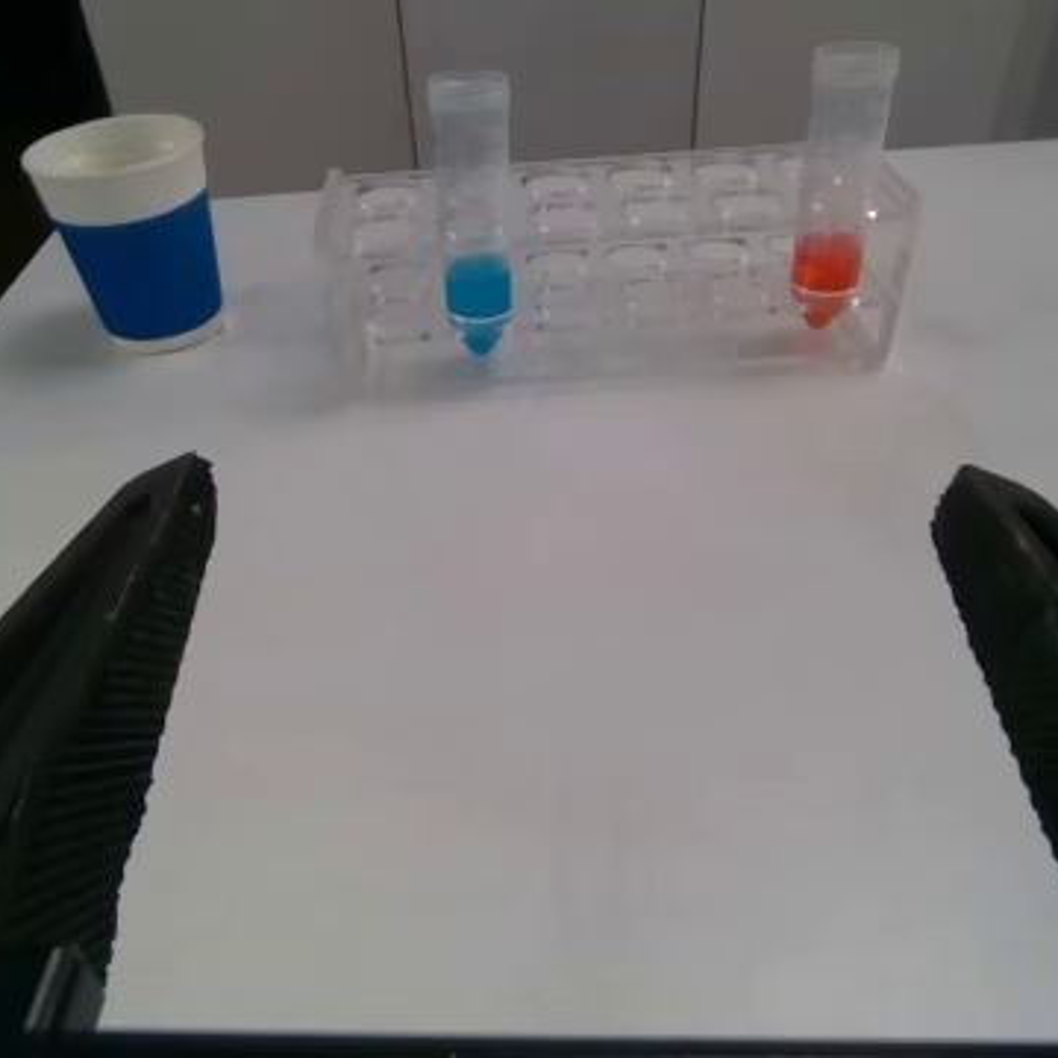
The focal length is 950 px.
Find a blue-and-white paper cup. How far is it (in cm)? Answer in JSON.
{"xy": [121, 174], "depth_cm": 39.3}
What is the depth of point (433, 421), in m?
0.401
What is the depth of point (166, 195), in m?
0.410
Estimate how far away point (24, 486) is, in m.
0.384
